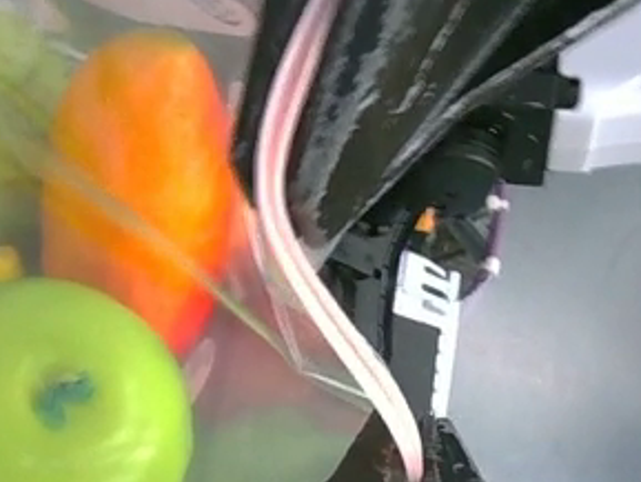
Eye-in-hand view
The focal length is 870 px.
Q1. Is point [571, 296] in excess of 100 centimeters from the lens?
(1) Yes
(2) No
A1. 2

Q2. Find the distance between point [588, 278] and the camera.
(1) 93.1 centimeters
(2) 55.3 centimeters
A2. 2

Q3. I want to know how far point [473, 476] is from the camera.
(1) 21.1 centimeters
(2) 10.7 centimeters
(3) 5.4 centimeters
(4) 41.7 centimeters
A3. 2

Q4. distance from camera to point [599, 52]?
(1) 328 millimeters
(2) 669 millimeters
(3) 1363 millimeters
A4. 1

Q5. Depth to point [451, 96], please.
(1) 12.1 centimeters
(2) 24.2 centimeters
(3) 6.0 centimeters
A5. 1

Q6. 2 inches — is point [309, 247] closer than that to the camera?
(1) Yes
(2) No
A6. 2

